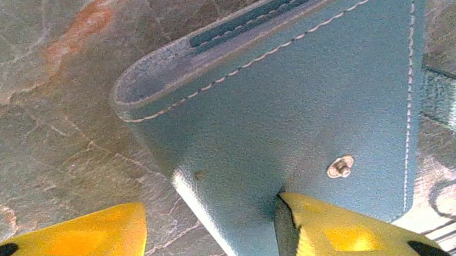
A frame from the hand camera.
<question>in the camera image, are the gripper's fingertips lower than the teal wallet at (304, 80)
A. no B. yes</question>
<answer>B</answer>
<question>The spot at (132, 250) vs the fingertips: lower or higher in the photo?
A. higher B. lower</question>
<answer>B</answer>
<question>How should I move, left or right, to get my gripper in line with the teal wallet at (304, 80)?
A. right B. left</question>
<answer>A</answer>
